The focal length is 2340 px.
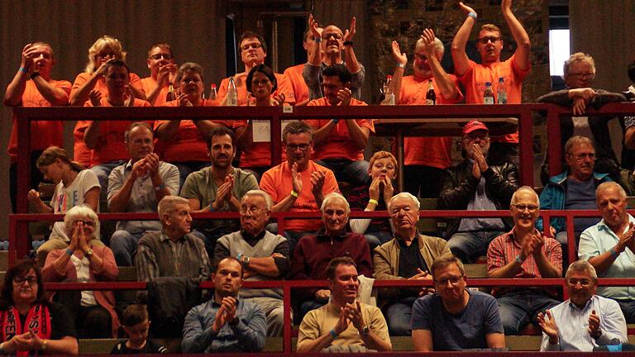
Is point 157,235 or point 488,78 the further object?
point 488,78

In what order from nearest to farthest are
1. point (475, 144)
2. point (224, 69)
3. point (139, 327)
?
point (139, 327) → point (475, 144) → point (224, 69)

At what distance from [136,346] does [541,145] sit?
35.7 feet

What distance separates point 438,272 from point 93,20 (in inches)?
455

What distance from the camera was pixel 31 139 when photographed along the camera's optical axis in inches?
577

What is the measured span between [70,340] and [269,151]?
3.76 meters

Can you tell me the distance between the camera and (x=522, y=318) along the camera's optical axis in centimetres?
1334

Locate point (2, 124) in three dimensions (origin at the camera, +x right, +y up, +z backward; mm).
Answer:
(-3092, 531, -22922)

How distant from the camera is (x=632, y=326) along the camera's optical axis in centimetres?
1334

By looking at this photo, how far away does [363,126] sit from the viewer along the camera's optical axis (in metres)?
15.6

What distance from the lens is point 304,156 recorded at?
14.5 meters

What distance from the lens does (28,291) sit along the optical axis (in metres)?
12.3

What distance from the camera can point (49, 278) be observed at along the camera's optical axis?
524 inches

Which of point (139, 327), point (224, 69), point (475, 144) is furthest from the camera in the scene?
point (224, 69)

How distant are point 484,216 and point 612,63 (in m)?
9.66

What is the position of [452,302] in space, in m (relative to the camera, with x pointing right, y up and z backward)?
(0.72, -0.66, -12.52)

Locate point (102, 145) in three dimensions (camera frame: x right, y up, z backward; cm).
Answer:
(-144, 22, -1566)

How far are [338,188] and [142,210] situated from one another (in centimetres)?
125

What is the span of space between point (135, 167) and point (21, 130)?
2.54 ft

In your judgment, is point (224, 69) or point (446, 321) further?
point (224, 69)

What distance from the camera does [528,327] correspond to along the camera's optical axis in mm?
13328

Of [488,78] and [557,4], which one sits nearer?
[488,78]

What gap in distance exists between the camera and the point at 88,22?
23.4 meters
